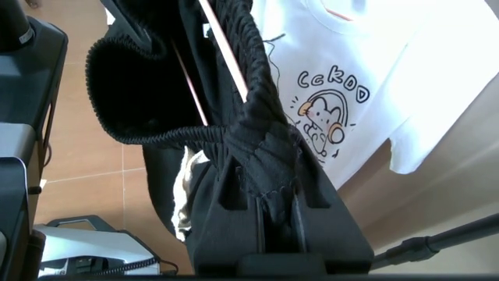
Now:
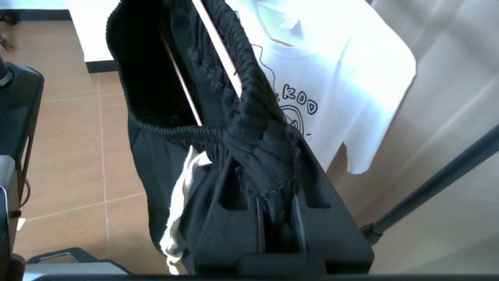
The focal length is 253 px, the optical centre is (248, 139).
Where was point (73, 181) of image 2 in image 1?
[93, 147]
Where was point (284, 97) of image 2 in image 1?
[330, 80]
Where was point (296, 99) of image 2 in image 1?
[343, 84]
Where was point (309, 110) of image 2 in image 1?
[359, 98]
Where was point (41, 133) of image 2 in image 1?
[63, 95]
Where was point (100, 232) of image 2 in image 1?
[118, 200]
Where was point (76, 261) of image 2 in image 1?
[94, 228]
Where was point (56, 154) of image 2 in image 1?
[77, 118]
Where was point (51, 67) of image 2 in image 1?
[75, 27]
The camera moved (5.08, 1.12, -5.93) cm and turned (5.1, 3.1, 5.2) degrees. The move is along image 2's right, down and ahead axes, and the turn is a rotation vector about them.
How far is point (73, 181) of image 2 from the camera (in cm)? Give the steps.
Same point in image 1: (93, 147)
Lens distortion: small
With the camera's turn undone = (93, 147) rotated by (-5.1, -3.1, -5.2) degrees = (74, 186)
Shift in y = 186 - 181 = 5 px, too small to triangulate
Estimated depth ≈ 125.4 cm
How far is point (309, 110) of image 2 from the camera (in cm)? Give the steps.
Same point in image 1: (359, 98)
Lens distortion: small
With the camera's turn undone = (359, 98) rotated by (-5.1, -3.1, -5.2) degrees = (339, 113)
Shift in x = 339 - 309 = 30 px
Pixels from centre = 339 - 248 = 91 px
Depth = (focal length * move right - pixels from centre * move ahead) / shift = (253 * 5.08 - 91 * (-5.93)) / 30 = (1285.24 - (-539.63)) / 30 = 1824.87 / 30 = 60.8 cm
